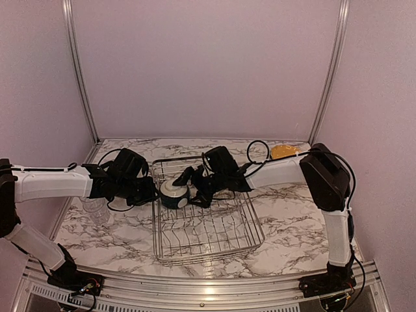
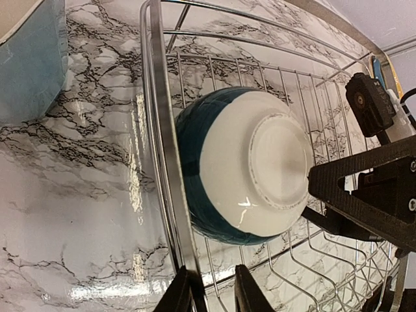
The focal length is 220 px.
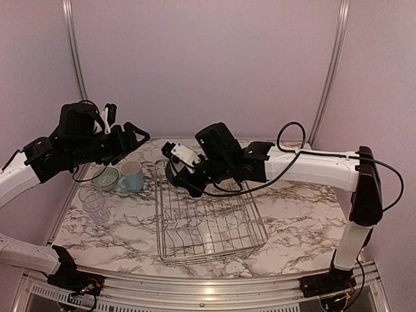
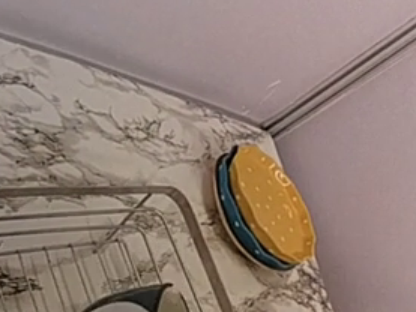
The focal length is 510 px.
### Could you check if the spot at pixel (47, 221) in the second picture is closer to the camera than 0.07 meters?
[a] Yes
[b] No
b

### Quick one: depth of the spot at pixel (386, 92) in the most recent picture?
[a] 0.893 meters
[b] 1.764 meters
a

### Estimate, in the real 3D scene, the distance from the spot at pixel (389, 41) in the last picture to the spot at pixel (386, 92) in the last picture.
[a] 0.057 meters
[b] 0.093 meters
b

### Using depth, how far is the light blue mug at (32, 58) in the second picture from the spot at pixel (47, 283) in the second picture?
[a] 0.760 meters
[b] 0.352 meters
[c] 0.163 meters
c

